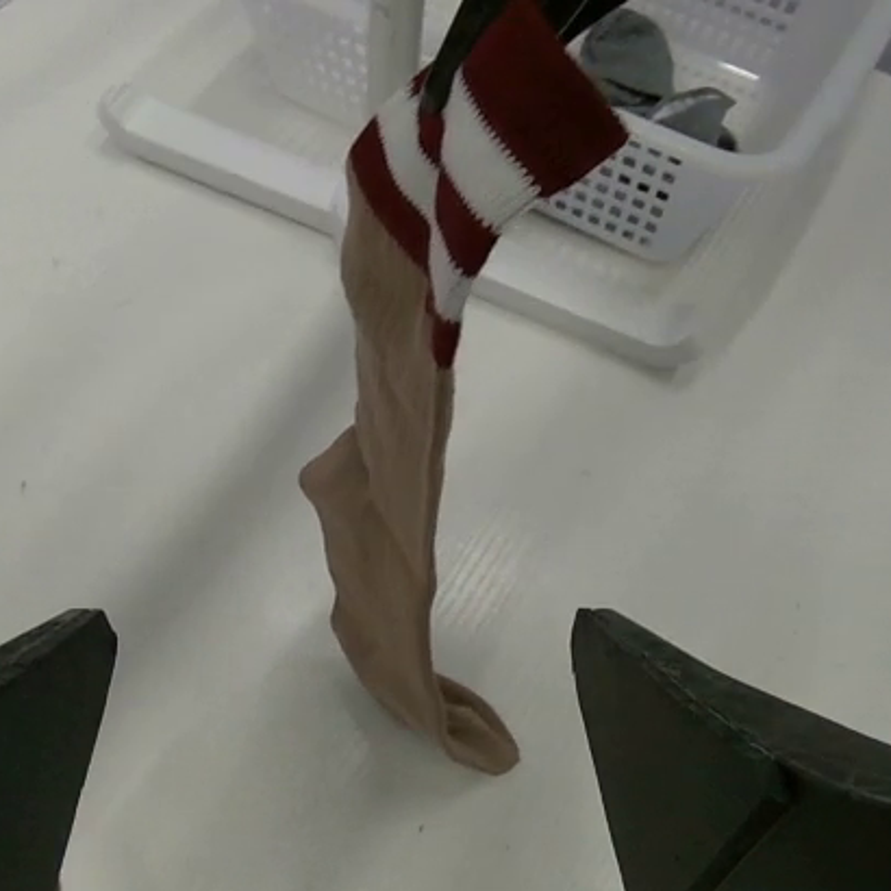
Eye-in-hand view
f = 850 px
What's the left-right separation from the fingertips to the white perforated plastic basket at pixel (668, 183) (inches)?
Just about 5.9 inches to the right.
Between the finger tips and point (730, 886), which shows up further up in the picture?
The finger tips are further up in the picture.
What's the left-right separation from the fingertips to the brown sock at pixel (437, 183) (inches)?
Just about 0.7 inches to the right.
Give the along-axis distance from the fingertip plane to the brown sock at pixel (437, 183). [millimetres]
Roughly 71 millimetres.
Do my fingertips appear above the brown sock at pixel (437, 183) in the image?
No.
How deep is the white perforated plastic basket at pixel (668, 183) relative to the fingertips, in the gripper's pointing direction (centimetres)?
Around 30.9 centimetres to go.
